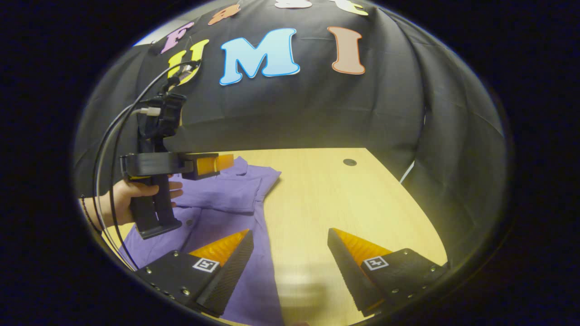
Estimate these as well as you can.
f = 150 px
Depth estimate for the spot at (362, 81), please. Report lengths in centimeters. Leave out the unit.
46.2
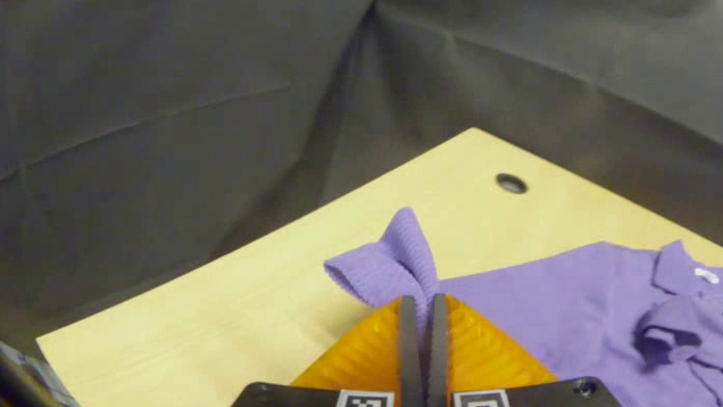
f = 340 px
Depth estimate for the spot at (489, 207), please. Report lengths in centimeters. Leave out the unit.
43.8
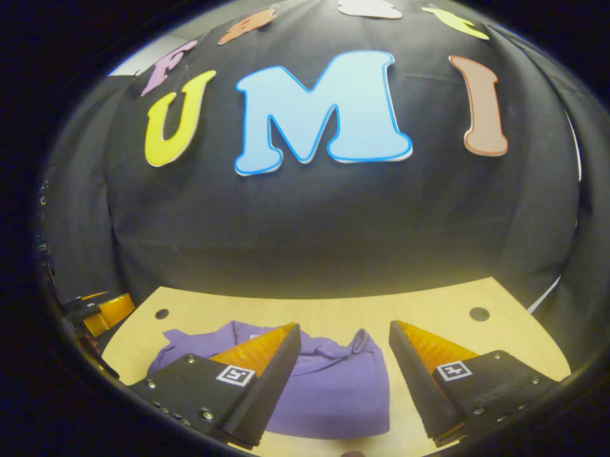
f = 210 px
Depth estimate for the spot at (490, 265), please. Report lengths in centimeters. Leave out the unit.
37.0
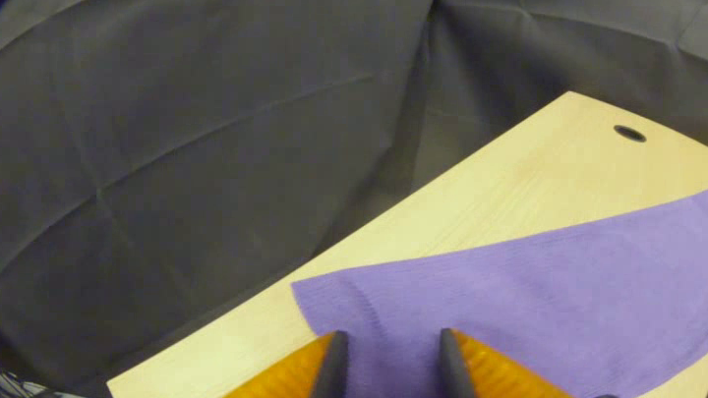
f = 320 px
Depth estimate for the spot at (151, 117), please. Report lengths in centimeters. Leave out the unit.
51.1
